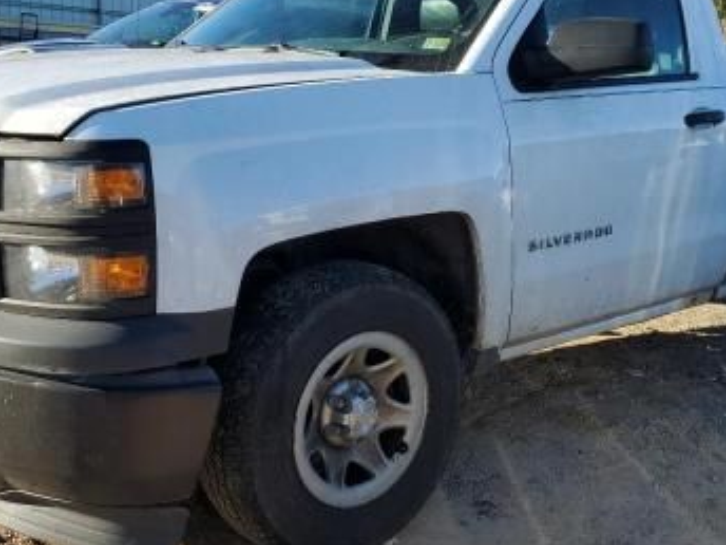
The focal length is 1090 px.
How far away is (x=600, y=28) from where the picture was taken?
3.56 m

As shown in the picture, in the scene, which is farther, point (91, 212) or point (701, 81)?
point (701, 81)

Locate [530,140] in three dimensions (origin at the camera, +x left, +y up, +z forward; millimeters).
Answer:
(-556, 437, 3593)

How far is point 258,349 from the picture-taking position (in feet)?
9.74

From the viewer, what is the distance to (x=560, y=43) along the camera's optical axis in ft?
11.7

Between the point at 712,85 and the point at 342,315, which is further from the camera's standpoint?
the point at 712,85

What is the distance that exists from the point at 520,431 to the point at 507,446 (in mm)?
180

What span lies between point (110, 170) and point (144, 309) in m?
0.35

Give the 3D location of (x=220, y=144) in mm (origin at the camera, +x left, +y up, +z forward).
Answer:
(365, 328, 2800)

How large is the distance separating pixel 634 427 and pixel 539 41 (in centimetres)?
181

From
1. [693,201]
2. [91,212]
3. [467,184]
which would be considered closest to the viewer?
[91,212]

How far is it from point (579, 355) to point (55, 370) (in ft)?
11.5

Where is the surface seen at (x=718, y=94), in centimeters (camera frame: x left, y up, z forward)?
(-147, 74, 444)

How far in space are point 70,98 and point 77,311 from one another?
0.55m

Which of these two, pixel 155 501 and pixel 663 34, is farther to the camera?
pixel 663 34

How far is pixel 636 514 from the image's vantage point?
3.84m

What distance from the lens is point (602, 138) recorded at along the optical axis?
385 centimetres

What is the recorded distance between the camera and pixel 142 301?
2701 mm

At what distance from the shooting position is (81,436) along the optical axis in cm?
268

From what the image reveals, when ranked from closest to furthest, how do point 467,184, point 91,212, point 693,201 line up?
point 91,212
point 467,184
point 693,201

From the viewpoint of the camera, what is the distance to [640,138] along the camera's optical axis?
4011 mm

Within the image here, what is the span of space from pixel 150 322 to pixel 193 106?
56 centimetres

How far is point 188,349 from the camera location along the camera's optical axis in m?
2.75
